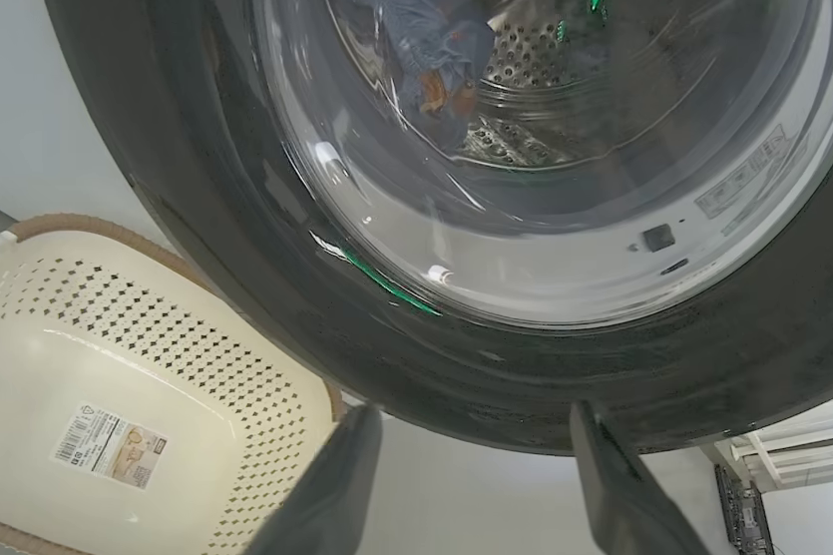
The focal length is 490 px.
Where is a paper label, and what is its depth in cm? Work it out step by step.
Pixel: (107, 447)
Opposite edges: (98, 475), (122, 420)
Span in pixels = sqrt((122 - 98)^2 + (475 - 420)^2) = 60 px
Actual span ≈ 4.8 cm
Distance from the camera = focal length * actual span / span in pixels = 490 * 4.8 / 60 = 39.2 cm
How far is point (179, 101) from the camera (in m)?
0.239
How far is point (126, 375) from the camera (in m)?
0.426
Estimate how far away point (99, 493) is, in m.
0.385
